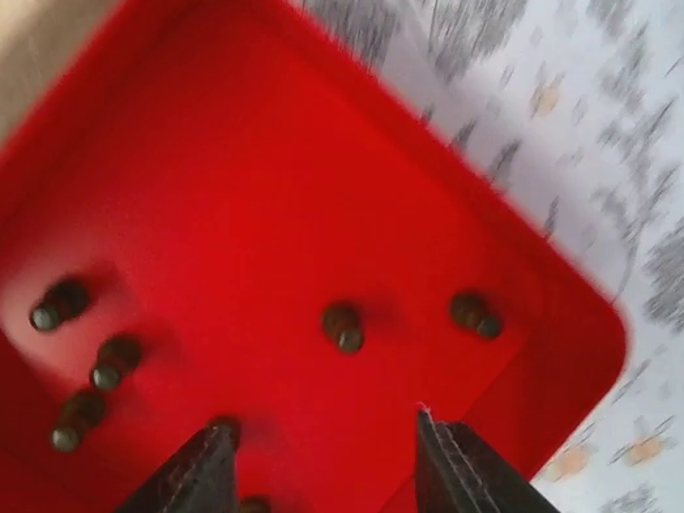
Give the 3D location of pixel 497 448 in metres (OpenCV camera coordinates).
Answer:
(0.056, 0.070, 0.204)

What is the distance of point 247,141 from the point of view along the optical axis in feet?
0.664

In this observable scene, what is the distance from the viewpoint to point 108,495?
0.713 ft

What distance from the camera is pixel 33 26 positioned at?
0.166 metres

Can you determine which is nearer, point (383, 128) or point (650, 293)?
point (383, 128)

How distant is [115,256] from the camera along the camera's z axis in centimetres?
20.2

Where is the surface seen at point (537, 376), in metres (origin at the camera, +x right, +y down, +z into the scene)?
(0.073, 0.045, 0.212)

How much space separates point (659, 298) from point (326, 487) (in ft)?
0.534

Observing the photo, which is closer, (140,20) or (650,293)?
(140,20)

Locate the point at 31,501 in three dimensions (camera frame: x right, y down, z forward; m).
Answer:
(-0.113, 0.089, 0.198)

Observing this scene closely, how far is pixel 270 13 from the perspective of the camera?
18.2 cm

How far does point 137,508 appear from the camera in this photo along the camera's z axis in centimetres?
6.5

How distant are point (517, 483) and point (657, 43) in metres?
0.217

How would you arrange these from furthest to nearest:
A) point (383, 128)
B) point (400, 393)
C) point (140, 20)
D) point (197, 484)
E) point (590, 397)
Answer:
point (400, 393) → point (383, 128) → point (590, 397) → point (140, 20) → point (197, 484)

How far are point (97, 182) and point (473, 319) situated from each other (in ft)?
0.473

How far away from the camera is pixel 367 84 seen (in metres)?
0.161

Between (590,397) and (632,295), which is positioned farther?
(632,295)

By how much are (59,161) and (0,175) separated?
4.8cm

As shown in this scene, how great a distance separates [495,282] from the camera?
0.227 meters

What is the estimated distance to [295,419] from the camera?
0.224 metres

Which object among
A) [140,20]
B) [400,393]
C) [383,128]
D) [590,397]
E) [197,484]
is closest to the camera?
[197,484]

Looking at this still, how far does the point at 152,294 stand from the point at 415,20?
0.141 metres

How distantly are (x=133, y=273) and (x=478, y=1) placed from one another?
163mm
